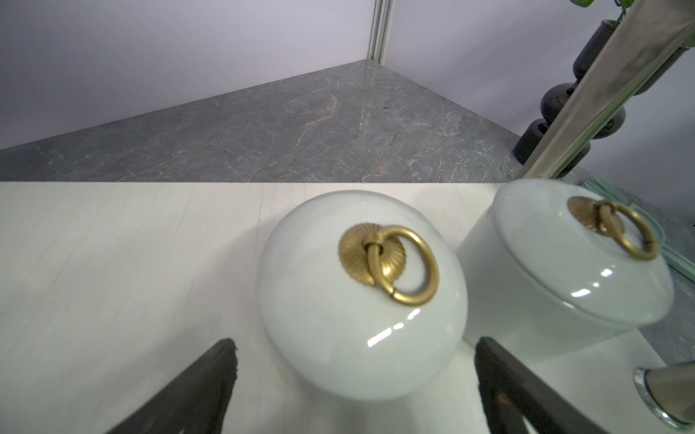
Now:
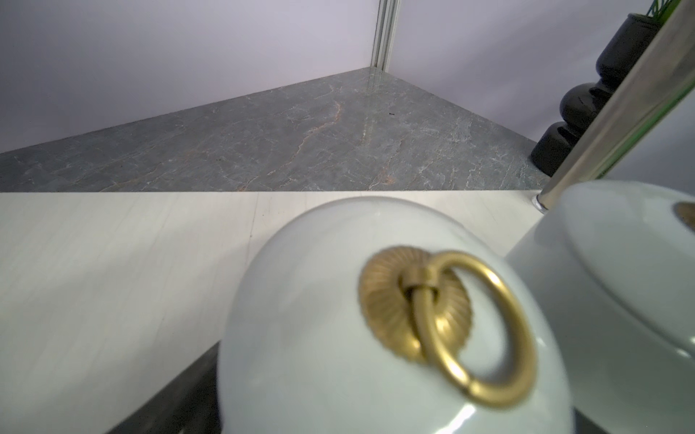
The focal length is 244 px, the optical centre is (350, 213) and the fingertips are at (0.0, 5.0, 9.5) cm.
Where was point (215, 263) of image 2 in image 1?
[230, 242]
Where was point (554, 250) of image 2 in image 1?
[488, 231]
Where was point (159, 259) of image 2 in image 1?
[185, 238]
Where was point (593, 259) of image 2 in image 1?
[510, 236]
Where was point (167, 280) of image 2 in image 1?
[192, 255]
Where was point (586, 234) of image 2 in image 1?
[508, 218]
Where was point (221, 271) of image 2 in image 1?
[236, 248]
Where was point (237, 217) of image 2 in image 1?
[247, 205]
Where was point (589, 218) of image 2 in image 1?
[518, 206]
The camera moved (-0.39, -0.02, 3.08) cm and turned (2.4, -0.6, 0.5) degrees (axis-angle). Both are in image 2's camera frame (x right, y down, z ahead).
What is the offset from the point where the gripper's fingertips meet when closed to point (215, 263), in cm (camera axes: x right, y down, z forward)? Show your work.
Same point in image 1: (230, 242)
Lens distortion: small
Corrected for the turn = (230, 242) rotated by (-2.4, 0.6, -0.5) degrees = (233, 253)
Parallax in x = 233 - 215 = 18 px
Pixels from centre = 233 - 350 = -117 px
Depth = (focal length * move right - pixels from centre * move ahead) / parallax = (244 * (-0.39) - (-117) * 3.08) / 18 = (-95.16 - (-360.36)) / 18 = 265.2 / 18 = 14.7 cm
Right of the camera ≈ -8.2 cm
Down from the camera ≈ 2.8 cm
Offset = (right, down, depth) - fingertips = (-8.2, 2.8, 14.7) - (0.0, 5.0, 9.5) = (-8.2, -2.2, 5.2) cm
Would closing now pinch that exact spot? no
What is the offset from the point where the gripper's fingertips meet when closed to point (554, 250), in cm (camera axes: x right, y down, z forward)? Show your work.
Same point in image 1: (488, 231)
Lens distortion: small
Corrected for the turn = (488, 231) rotated by (-2.4, 0.6, -0.5) degrees = (492, 240)
Parallax in x = 492 - 554 = -62 px
Pixels from centre = 492 - 350 = 142 px
Depth = (focal length * move right - pixels from centre * move ahead) / parallax = (244 * (-0.39) - 142 * 3.08) / (-62) = (-95.16 - 437.36) / (-62) = -532.52 / (-62) = 8.6 cm
Right of the camera = (x - centre x) * depth / focal length = (554 - 350) * 8.6 / 244 = 7.2 cm
Down from the camera = (y - centre y) * depth / focal length = (250 - 213) * 8.6 / 244 = 1.3 cm
Offset = (right, down, depth) - fingertips = (7.2, 1.3, 8.6) - (0.0, 5.0, 9.5) = (7.2, -3.7, -0.9) cm
Would closing now pinch that exact spot? no
